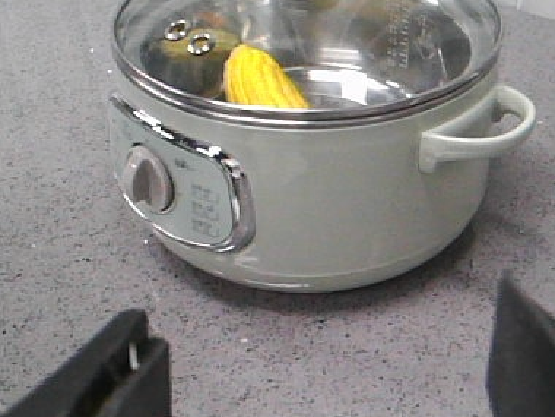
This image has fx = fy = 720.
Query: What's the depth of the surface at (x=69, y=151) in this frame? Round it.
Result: about 0.58 metres
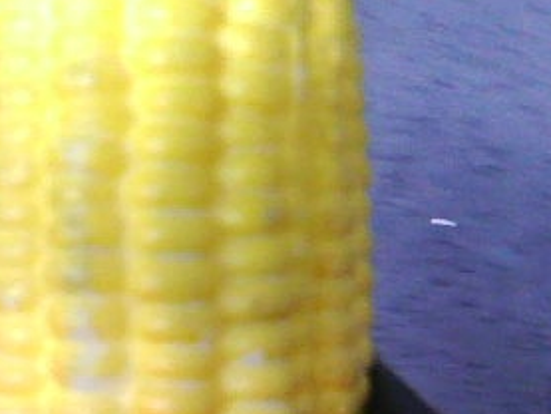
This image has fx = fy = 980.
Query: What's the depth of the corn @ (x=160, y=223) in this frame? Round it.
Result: about 0.08 metres
